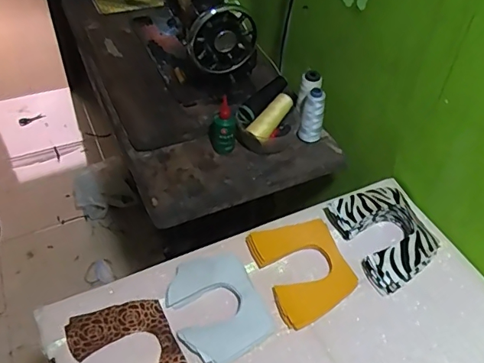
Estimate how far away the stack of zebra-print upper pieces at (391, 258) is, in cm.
74.6
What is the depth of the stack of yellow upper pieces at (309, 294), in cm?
70.3
